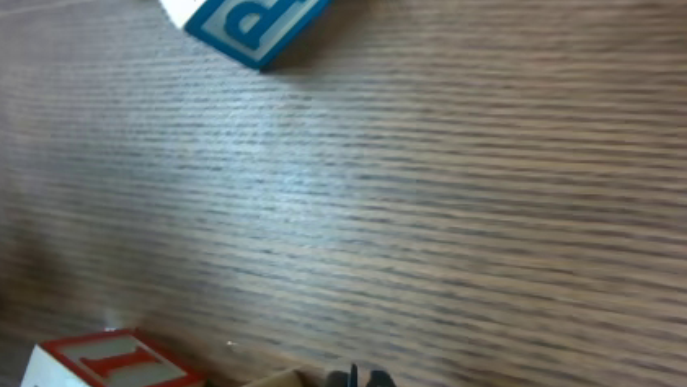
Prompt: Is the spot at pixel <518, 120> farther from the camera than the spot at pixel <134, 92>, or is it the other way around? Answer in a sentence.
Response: Between the spot at pixel <518, 120> and the spot at pixel <134, 92>, the one lying at greater depth is the spot at pixel <134, 92>.

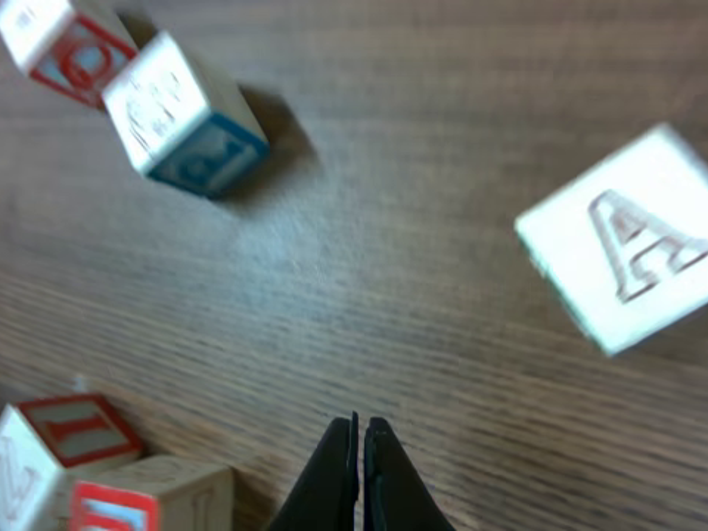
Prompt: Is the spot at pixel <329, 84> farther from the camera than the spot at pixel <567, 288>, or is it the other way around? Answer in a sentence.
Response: Between the spot at pixel <329, 84> and the spot at pixel <567, 288>, the one lying at greater depth is the spot at pixel <329, 84>.

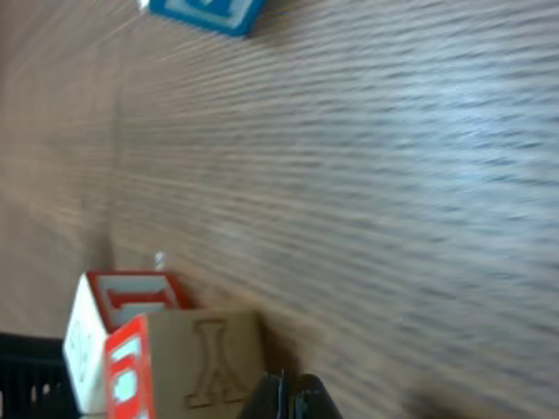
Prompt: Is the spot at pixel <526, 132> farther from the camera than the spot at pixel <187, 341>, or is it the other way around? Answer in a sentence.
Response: Between the spot at pixel <526, 132> and the spot at pixel <187, 341>, the one lying at greater depth is the spot at pixel <187, 341>.

